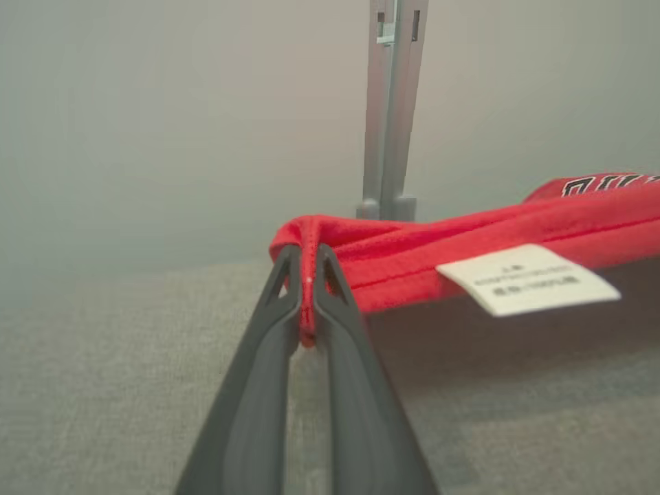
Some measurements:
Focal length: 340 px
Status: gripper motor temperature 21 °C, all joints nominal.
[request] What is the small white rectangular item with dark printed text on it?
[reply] A fabric label
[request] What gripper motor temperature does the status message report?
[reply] 21 °C
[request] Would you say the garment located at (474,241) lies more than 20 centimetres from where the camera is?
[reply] Nope
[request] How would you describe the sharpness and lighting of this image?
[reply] The image is somewhat soft and hazy, with dim, diffuse lighting.
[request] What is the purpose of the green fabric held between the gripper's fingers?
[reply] The fabric is red, not green; its purpose is not evident.
